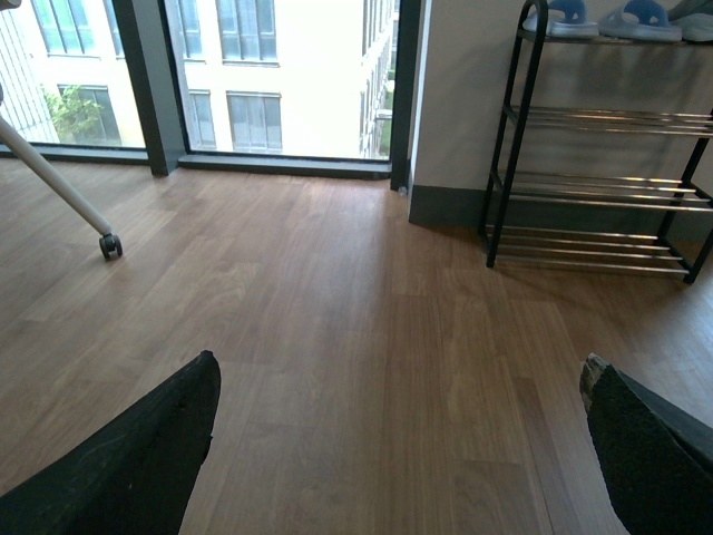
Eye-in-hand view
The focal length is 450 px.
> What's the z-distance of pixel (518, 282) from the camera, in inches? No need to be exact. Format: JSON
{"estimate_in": 40}
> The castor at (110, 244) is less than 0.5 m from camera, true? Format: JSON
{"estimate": false}
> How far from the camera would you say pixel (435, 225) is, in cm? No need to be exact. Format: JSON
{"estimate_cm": 126}
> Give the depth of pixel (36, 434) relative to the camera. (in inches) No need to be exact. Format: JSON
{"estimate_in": 26}
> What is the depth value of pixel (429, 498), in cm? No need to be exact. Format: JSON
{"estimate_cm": 59}
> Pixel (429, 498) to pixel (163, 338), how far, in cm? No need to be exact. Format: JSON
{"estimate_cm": 57}
